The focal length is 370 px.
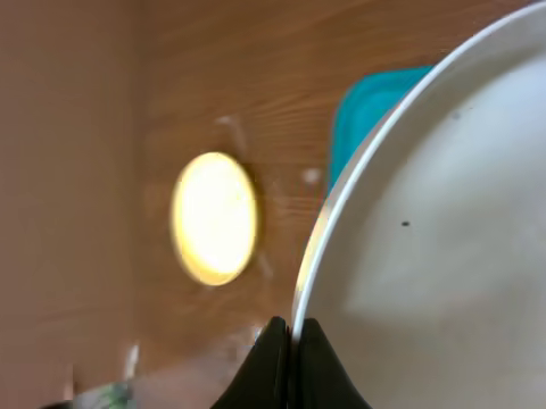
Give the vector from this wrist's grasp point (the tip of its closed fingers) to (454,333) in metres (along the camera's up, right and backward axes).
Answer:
(-0.006, 0.052, -0.016)

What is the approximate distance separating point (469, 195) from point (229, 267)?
44.2 centimetres

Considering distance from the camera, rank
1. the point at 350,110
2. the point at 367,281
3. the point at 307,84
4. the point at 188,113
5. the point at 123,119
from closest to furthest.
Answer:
the point at 367,281, the point at 350,110, the point at 307,84, the point at 188,113, the point at 123,119

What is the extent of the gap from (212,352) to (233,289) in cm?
11.6

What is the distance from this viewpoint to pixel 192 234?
586 mm

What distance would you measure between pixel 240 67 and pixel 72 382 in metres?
0.60

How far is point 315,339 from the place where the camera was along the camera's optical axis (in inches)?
3.11

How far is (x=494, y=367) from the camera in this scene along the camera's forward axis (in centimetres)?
11.7

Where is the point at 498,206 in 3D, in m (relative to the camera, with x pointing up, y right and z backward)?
(0.000, 0.066, -0.104)

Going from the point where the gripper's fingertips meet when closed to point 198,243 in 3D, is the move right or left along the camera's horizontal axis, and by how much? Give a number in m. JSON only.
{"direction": "left", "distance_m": 0.118}

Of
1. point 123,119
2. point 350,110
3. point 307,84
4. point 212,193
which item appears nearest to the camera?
point 350,110

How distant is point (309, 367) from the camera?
0.07 meters

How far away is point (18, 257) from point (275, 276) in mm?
417

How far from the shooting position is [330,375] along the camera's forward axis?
0.06 metres

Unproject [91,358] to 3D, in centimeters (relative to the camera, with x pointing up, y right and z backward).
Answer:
(-27.7, -32.5, -67.7)

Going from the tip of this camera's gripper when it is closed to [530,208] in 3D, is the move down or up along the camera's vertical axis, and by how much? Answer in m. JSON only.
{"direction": "up", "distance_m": 0.033}

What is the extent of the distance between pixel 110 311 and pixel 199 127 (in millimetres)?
384

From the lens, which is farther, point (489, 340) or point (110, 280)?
point (110, 280)

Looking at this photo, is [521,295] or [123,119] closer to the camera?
[521,295]

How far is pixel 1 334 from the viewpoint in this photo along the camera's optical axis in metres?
0.58

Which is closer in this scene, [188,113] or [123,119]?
[188,113]

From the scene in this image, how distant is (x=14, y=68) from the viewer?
22.52 inches

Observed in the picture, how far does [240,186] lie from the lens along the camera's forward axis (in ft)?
1.64

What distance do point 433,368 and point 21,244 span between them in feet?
2.14

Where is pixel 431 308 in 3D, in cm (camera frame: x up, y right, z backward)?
(-3.1, 4.7, -10.7)

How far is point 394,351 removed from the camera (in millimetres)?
106

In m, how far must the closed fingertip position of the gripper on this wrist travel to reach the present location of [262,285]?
0.40
